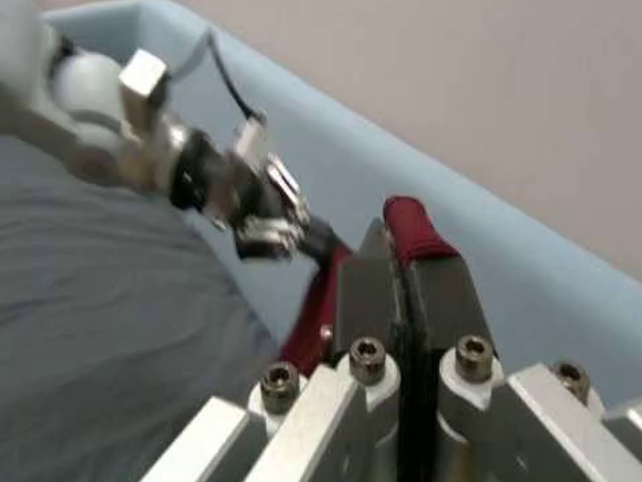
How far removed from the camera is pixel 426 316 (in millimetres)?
98

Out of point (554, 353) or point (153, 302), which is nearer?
point (554, 353)

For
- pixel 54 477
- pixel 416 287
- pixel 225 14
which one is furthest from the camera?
pixel 225 14

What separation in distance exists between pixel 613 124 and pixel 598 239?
0.13 meters

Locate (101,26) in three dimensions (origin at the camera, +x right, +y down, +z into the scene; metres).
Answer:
(-0.636, -0.466, 1.304)

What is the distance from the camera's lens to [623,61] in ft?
1.95

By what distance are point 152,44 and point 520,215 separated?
1.16 meters

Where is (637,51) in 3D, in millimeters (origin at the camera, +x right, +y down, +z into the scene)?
(445, -200, 581)

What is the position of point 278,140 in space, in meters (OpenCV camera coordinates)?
(-0.091, -0.161, 0.945)

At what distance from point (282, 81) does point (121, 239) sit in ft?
1.39

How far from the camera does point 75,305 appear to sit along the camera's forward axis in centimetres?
73.3

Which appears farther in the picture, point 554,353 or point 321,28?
point 321,28

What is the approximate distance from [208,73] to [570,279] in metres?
0.92

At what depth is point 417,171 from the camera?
0.72m

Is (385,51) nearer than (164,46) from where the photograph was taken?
Yes

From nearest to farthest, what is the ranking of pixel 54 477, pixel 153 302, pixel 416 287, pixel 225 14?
pixel 416 287 < pixel 54 477 < pixel 153 302 < pixel 225 14

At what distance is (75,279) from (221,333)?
0.26 meters

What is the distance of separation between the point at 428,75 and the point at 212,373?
1.845ft

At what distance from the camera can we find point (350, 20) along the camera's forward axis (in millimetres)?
959

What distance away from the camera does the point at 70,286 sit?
2.503 ft

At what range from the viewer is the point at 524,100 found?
696 mm

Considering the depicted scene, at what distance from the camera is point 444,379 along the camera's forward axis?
8.5 centimetres

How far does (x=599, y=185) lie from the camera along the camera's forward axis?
2.034ft
